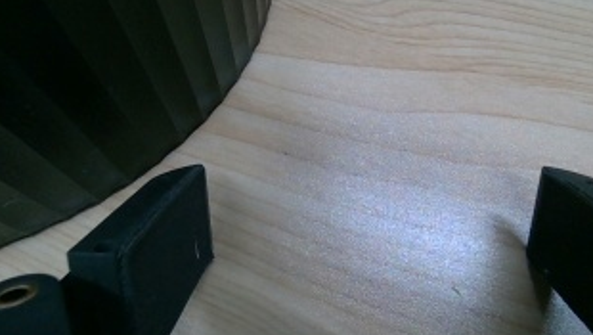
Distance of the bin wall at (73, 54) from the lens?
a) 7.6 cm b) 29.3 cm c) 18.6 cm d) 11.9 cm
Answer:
a
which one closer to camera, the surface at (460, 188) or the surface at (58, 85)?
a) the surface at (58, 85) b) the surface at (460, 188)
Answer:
a
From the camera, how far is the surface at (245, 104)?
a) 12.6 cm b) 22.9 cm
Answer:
a
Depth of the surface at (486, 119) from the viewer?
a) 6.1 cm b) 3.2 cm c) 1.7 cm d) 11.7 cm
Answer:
d
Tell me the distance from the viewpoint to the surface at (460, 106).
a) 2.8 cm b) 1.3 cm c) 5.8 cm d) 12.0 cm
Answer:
d
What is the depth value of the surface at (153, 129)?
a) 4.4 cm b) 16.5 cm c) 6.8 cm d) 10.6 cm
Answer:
d
